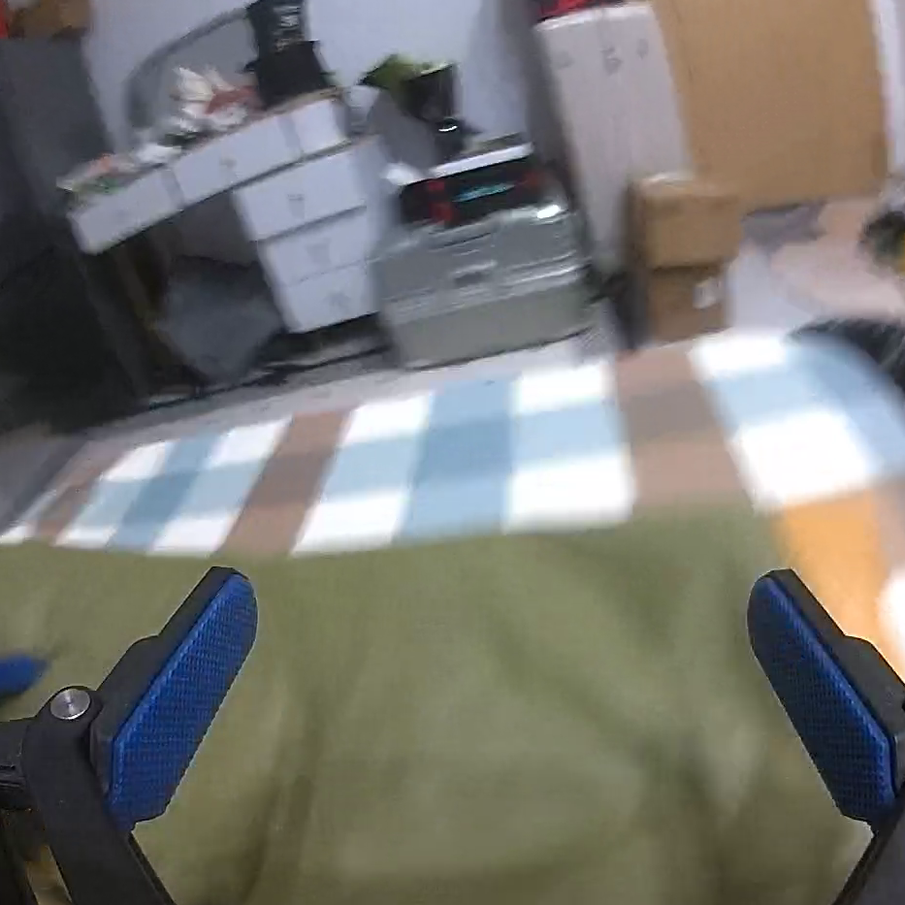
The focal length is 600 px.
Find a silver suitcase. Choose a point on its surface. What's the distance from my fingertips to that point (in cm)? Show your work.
Where the fingertips would meet: at (507, 562), depth ≈ 12.9 cm
Silver suitcase: at (503, 282), depth ≈ 123.5 cm
Ahead = object depth - fingertip depth = 123.5 - 12.9 = 110.6 cm
Right of the fingertips ≈ 0.1 cm
Down from the fingertips ≈ -27.2 cm
Total distance = √(ahead² + right² + down²) = √(110.6² + 0.1² + (-27.2)²) = 113.9 cm
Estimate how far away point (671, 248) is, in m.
1.08
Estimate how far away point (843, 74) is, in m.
1.52
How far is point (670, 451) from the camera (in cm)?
29.3
